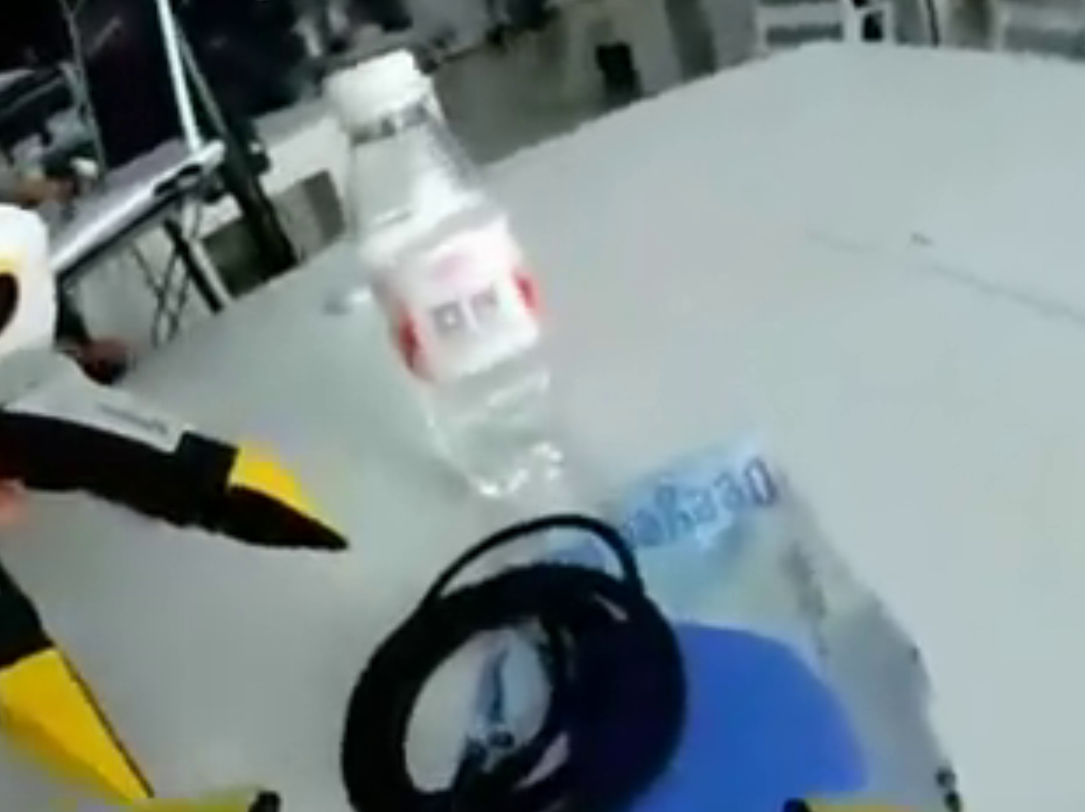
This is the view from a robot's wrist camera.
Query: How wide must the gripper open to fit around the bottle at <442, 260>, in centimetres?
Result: Close to 5.1 centimetres.
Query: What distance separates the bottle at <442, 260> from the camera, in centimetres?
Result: Approximately 23.8 centimetres.
